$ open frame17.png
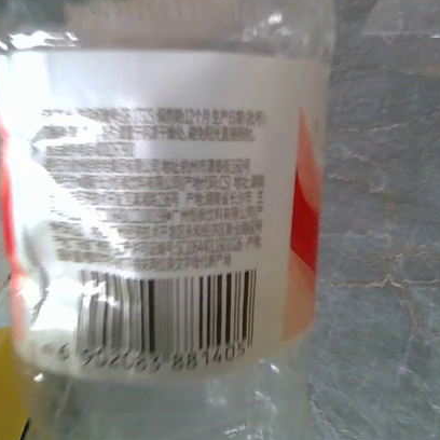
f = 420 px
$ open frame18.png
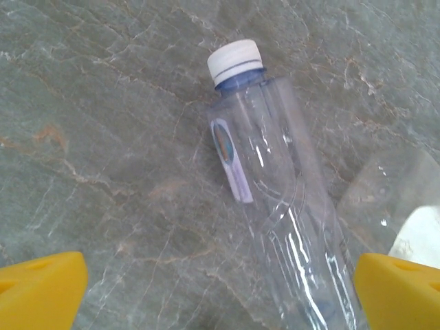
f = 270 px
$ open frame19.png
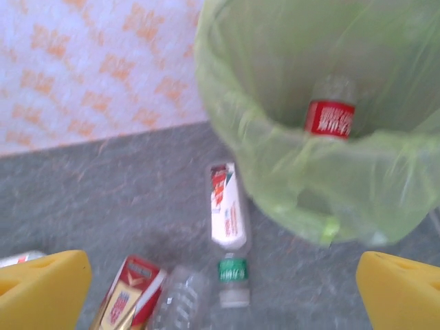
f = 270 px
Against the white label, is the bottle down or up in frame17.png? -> Up
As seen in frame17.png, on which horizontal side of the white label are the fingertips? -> Right
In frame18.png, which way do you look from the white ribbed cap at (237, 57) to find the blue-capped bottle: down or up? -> Down
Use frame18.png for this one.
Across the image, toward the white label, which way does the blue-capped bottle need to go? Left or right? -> Right
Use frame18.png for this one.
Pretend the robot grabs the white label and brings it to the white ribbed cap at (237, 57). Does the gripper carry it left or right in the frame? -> Left
